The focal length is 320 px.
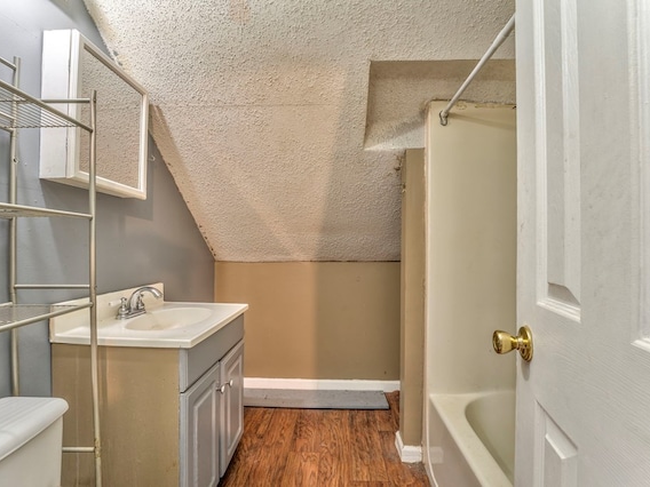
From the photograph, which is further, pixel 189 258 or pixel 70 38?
pixel 189 258

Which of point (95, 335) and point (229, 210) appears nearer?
point (95, 335)

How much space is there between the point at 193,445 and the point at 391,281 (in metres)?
1.70

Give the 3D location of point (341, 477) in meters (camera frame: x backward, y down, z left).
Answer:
(-1.54, 1.13, -0.08)

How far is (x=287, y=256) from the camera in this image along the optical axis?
96.2 inches

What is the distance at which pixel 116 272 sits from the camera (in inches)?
54.8

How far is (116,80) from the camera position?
1.33 m

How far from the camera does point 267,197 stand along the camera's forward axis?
6.50ft

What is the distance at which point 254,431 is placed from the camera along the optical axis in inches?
74.7

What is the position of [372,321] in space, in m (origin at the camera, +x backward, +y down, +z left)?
(-2.46, 0.60, -0.36)

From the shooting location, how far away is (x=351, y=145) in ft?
5.69

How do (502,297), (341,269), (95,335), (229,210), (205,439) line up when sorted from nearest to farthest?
(95,335), (205,439), (502,297), (229,210), (341,269)

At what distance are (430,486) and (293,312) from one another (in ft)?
4.48

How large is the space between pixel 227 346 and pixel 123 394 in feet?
1.48

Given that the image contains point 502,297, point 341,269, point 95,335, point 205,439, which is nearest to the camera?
point 95,335

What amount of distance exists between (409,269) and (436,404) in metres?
0.65

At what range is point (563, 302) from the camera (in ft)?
1.69

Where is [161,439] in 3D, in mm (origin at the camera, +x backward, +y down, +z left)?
(-1093, 679, 565)

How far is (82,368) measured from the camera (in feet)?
3.61

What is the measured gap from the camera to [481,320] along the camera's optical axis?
5.13ft

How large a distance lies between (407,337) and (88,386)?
140 centimetres

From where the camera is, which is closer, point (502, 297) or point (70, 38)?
point (70, 38)

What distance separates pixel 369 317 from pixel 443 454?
3.82 feet
